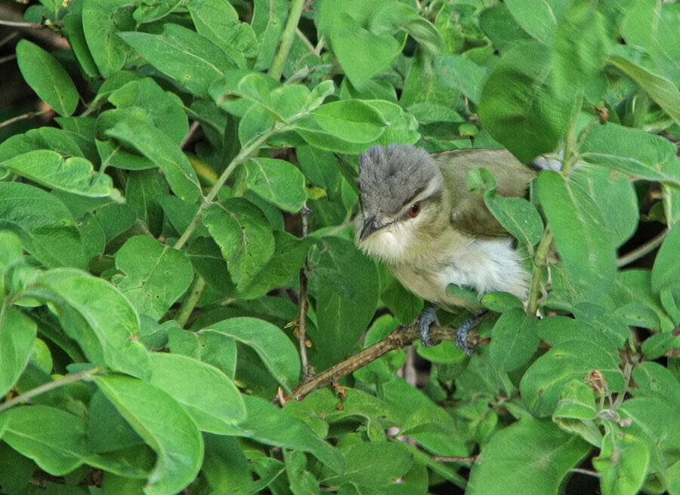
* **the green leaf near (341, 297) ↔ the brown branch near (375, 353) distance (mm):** 14
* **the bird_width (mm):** 41
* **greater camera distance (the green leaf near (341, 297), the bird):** bird
